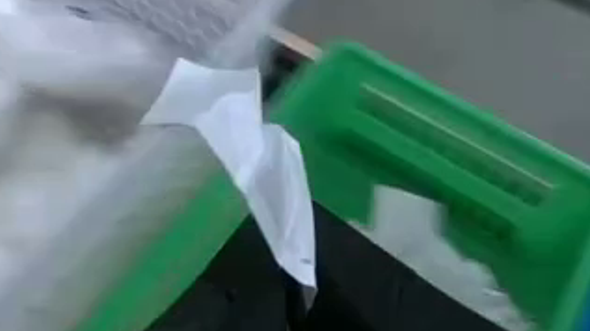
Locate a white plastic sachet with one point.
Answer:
(244, 155)

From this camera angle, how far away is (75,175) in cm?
20.0

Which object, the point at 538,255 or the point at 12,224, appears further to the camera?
the point at 538,255

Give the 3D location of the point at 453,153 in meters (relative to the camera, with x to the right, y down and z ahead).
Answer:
(0.057, -0.005, 0.227)

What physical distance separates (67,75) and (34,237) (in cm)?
5.5

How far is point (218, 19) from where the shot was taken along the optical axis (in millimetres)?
245

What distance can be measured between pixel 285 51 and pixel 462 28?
122.1 centimetres

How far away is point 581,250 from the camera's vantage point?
20.0cm

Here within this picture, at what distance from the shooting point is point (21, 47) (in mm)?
200

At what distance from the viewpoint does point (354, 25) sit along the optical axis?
4.472 ft

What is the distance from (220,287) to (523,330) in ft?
0.49

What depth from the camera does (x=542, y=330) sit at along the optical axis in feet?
0.62

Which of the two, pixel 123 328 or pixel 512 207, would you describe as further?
pixel 512 207

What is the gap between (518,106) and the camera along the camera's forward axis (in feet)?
4.26

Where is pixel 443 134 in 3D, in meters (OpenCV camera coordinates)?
(0.053, -0.012, 0.224)

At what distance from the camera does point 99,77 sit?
19.9cm

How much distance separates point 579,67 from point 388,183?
1.29 meters

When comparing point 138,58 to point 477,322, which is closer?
point 477,322
